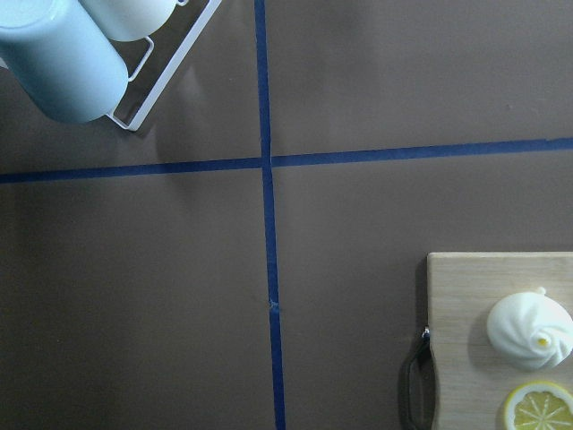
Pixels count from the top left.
What is the distance between the camera and the surface at column 332, row 333?
Answer:
Approximately 37.7 centimetres.
Depth-wise, the surface at column 140, row 291 or the surface at column 508, row 236: which comes first?
Answer:
The surface at column 508, row 236.
Need depth of the surface at column 63, row 82 from the camera.
Answer:
Approximately 28.6 centimetres.
camera to the surface at column 93, row 343 distance pls
Answer:
Approximately 42.8 centimetres.
Please verify whether the lens is less than 20 centimetres from the surface at column 241, row 209. Yes or no?
Answer:
No.
